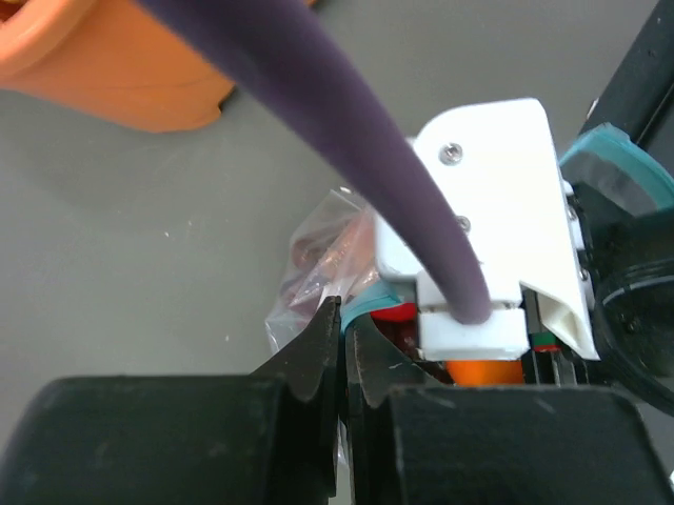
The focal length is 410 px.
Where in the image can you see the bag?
[311,279]

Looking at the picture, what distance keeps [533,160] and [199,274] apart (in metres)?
0.27

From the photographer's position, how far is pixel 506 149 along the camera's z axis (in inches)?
3.63

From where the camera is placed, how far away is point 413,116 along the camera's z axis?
0.29 metres

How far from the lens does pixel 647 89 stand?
26.7 centimetres

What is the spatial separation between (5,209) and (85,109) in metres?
0.18

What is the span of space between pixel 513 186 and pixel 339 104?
60 millimetres

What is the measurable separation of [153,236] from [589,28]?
1.120 ft

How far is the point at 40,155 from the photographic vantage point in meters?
0.33

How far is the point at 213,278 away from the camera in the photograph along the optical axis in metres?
0.31

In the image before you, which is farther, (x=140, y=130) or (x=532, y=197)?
(x=140, y=130)

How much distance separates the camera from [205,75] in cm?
24.3

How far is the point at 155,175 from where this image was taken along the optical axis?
317 mm

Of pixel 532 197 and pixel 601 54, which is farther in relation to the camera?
pixel 601 54

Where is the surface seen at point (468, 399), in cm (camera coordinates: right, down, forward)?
(1.0, 1.2, 3.3)

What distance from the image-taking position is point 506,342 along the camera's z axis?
3.33 inches

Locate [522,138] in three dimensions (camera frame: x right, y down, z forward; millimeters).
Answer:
(41, -26, 92)

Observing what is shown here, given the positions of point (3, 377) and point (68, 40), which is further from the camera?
point (3, 377)
